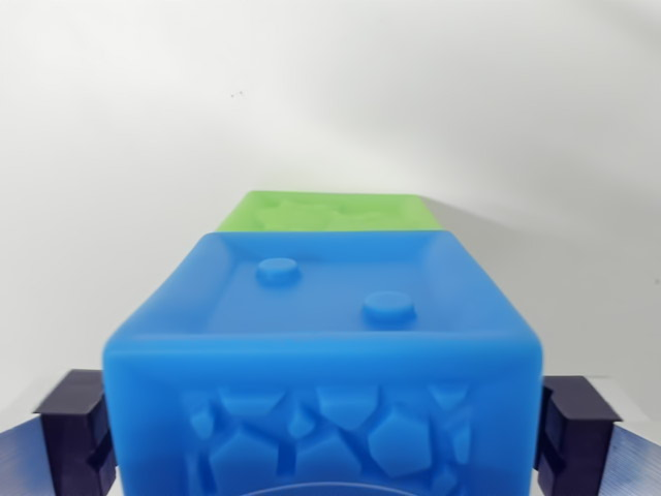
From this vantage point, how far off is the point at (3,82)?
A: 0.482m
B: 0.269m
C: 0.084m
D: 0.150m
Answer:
D
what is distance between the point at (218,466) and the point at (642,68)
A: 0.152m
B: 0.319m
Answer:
A
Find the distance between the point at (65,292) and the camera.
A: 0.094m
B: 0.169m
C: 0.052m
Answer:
B
